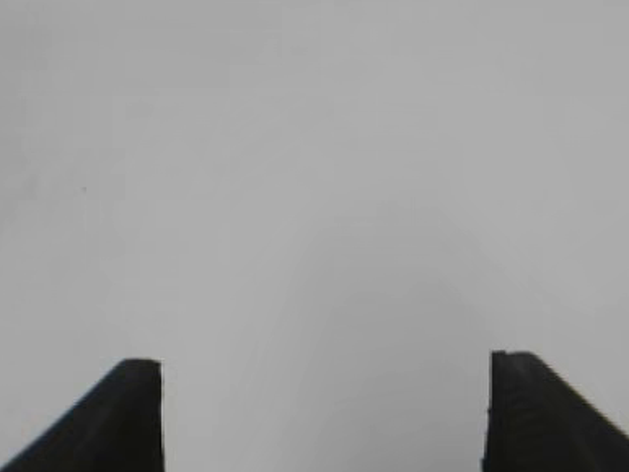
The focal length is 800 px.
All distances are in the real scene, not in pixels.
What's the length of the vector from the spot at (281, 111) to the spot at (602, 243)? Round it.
20cm.
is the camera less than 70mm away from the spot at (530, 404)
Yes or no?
No.
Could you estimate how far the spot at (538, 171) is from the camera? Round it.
45cm.
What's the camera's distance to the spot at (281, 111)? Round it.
48cm.
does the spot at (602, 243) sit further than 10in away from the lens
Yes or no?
Yes.
